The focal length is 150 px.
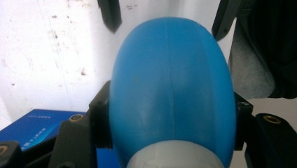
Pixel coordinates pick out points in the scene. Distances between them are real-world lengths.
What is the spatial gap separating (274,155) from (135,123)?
5.4 centimetres

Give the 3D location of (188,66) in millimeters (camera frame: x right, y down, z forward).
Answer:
(18, -8, 69)

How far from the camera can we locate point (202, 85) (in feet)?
0.220

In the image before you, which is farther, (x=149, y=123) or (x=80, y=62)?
(x=80, y=62)

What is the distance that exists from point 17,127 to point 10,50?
5.54 inches

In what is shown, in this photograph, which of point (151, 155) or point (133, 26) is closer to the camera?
point (151, 155)

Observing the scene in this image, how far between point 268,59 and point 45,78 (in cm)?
44.9

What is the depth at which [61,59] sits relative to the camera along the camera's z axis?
0.276 m

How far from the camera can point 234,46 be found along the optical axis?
34.7cm

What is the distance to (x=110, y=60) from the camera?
0.883 ft

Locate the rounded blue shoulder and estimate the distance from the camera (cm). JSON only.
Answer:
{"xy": [171, 87], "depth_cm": 6.6}

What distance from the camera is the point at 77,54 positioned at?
0.270m

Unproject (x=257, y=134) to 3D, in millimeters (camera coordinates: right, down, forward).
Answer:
(50, 23, 69)

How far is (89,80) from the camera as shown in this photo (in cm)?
28.8

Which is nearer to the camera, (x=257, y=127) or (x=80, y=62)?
(x=257, y=127)

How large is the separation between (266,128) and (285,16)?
0.986 feet

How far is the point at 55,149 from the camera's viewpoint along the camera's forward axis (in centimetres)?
5.6

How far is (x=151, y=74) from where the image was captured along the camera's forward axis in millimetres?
68
